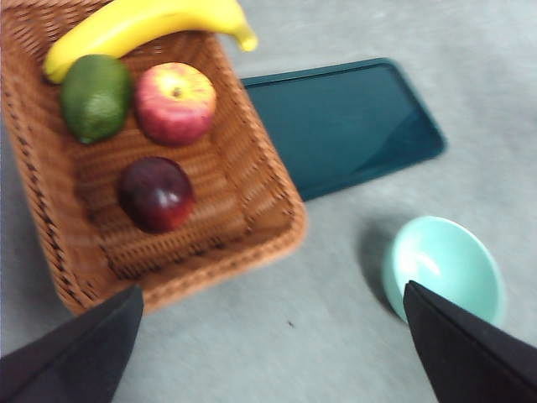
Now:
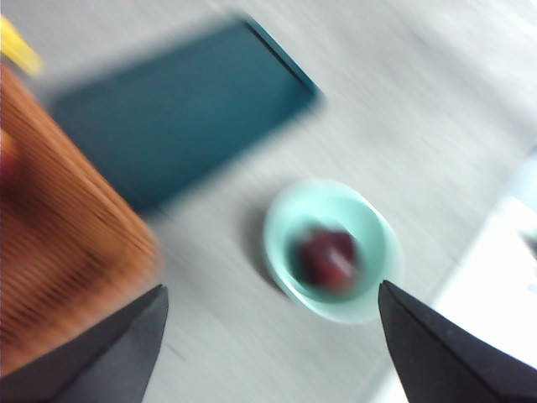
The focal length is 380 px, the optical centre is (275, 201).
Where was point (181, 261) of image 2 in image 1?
[306, 250]
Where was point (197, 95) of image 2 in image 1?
[340, 116]
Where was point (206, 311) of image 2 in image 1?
[319, 299]
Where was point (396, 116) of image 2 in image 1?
[509, 177]
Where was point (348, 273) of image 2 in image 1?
hidden
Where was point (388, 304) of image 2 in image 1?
on the gripper
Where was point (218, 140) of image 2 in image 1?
[351, 157]
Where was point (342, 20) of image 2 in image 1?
[471, 82]
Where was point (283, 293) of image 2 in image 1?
[386, 305]
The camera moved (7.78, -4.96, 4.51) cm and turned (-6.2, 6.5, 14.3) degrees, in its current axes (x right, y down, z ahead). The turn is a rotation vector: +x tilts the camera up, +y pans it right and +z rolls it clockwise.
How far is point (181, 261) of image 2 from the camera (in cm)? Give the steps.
Match in image 1: (306, 250)
Lens distortion: small
With the camera's turn undone = (306, 250) rotated by (6.2, -6.5, -14.3) degrees = (269, 205)
Disparity in x = 269 - 181 = 88 px
Pixels from centre = 269 - 275 = -6 px
Depth = (focal length * move right - pixels from centre * move ahead) / disparity = (380 * 7.78 - (-6) * 4.51) / 88 = (2956.4 - (-27.06)) / 88 = 2983.46 / 88 = 33.9 cm
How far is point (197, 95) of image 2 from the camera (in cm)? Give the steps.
Match in image 1: (340, 116)
Lens distortion: small
With the camera's turn undone = (340, 116) rotated by (6.2, -6.5, -14.3) degrees = (269, 64)
Disparity in x = 269 - 197 = 72 px
Pixels from centre = 269 - 275 = -6 px
Depth = (focal length * move right - pixels from centre * move ahead) / disparity = (380 * 7.78 - (-6) * 4.51) / 72 = (2956.4 - (-27.06)) / 72 = 2983.46 / 72 = 41.4 cm
